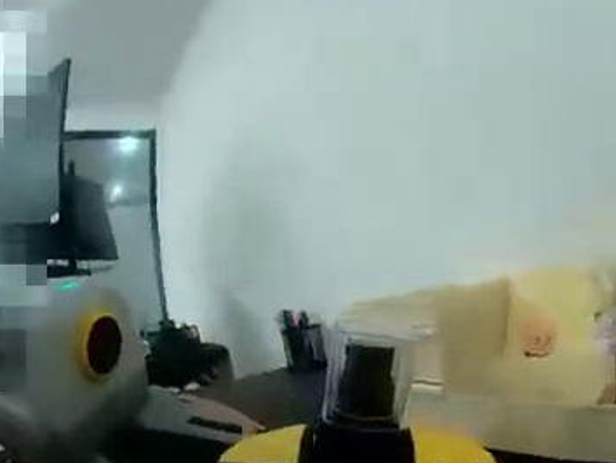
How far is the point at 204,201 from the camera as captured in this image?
1.532 metres

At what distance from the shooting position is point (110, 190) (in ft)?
7.823

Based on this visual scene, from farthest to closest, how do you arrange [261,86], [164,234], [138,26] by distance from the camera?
[164,234] → [138,26] → [261,86]

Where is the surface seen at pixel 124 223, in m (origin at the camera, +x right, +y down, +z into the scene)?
(-1.316, -0.074, 2.391)

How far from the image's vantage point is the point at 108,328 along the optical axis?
116 millimetres

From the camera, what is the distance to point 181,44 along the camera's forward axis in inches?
73.98

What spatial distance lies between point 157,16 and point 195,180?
3.158ft

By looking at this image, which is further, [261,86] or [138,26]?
[138,26]

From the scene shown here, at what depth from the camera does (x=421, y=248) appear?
58.6 centimetres

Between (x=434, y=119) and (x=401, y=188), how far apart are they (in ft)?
0.445

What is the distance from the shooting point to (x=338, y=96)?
0.761m

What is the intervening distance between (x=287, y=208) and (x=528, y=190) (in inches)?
24.56

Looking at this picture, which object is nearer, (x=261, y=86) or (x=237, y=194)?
(x=261, y=86)

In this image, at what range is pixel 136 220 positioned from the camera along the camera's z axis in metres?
2.428

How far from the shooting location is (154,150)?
2536 millimetres

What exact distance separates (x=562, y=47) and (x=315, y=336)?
2.338 feet

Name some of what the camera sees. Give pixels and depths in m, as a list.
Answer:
- bottle (369, 378): 0.099 m
- dark monitor (72, 216): 1.089 m
- pen holder (298, 342): 0.773 m

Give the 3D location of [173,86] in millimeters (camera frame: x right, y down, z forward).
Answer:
(-881, -924, 2108)
